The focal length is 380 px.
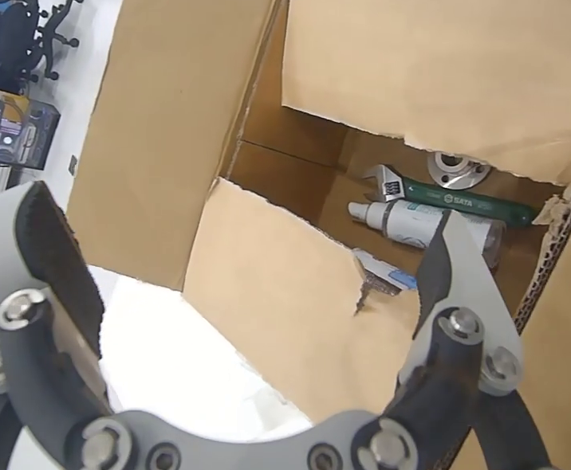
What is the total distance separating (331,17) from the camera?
0.911 feet

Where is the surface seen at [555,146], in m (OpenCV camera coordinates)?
(0.140, -0.046, 0.202)

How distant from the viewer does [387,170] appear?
398 mm

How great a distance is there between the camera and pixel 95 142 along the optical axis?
1.054 feet

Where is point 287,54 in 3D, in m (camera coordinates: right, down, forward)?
(0.003, -0.156, 0.317)

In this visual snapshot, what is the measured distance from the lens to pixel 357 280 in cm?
24.4

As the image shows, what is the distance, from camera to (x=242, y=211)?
307mm

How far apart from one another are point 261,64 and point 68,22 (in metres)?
3.121

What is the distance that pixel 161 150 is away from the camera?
32.7 centimetres

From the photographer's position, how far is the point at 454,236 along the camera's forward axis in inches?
4.11

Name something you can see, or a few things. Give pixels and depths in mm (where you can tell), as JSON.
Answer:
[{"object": "metal flange", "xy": [454, 168], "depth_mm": 353}, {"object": "green-handled wrench", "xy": [458, 201]}, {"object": "white bottle", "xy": [403, 219], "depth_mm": 371}]

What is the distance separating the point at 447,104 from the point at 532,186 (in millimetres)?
139

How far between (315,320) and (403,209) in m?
0.166

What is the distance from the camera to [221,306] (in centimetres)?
31.9

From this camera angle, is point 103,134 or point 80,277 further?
point 103,134

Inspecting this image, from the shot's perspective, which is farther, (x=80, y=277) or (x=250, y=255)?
(x=250, y=255)

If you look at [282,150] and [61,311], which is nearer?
[61,311]

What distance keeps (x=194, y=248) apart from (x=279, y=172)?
0.374ft
